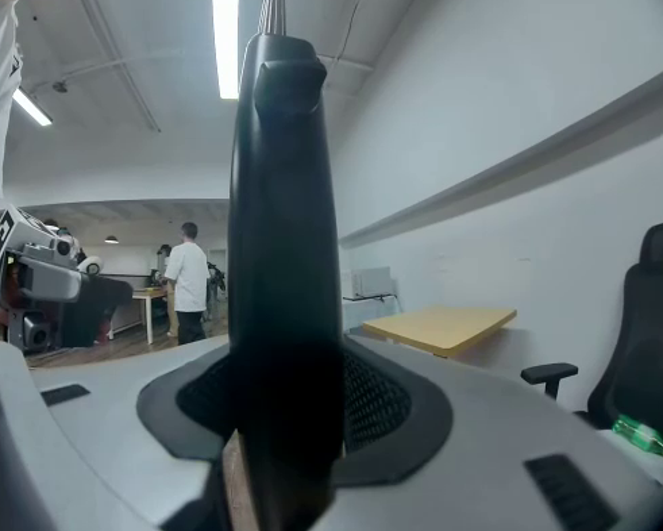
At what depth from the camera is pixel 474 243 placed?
129.6cm

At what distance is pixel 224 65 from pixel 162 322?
5159 millimetres

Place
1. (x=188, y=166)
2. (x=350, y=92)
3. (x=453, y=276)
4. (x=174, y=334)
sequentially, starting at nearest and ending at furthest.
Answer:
(x=453, y=276) → (x=350, y=92) → (x=188, y=166) → (x=174, y=334)

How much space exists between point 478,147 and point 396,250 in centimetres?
122.9

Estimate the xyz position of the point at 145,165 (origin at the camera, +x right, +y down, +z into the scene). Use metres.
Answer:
(-2.969, -1.551, 2.199)

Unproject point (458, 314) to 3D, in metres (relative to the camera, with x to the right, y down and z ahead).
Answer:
(0.785, 0.311, 1.202)

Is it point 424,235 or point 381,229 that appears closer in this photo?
point 424,235

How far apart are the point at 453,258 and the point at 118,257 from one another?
7122 millimetres

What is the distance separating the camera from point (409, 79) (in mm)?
1329

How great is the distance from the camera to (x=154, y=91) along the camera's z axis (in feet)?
4.80

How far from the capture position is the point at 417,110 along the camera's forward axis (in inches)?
54.05

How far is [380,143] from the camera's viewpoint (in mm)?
1923

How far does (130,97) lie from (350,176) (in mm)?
3381

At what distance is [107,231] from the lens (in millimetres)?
3636

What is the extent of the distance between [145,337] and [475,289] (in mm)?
4443

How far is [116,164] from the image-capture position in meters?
1.98

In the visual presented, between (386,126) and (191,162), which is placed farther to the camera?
(191,162)

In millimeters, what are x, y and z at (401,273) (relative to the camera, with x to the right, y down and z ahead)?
(702, 88, 2053)

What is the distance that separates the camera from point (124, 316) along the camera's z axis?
2.67 meters

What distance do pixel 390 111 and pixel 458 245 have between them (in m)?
1.39

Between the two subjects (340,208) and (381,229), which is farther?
(340,208)

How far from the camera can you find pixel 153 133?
7.161ft

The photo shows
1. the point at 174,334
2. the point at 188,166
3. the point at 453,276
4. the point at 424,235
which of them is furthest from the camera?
the point at 174,334
